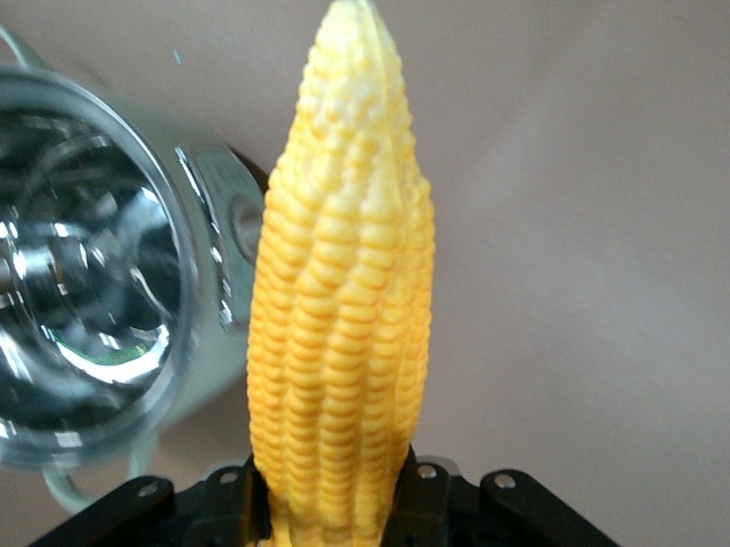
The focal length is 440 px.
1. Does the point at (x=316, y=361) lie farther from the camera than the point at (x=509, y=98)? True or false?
False
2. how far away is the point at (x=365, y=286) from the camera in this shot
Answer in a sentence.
The point at (x=365, y=286) is at a depth of 9.2 cm.
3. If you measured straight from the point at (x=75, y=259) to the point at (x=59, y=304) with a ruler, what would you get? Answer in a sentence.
Measured point to point, the point at (x=75, y=259) and the point at (x=59, y=304) are 4.1 cm apart.
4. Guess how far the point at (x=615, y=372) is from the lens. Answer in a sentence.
The point at (x=615, y=372) is at a depth of 32.5 cm.
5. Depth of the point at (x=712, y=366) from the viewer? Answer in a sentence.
Relative to the camera, the point at (x=712, y=366) sits at a depth of 31.3 cm.
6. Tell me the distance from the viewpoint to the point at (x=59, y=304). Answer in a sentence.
By my estimate, the point at (x=59, y=304) is 36.1 cm from the camera.
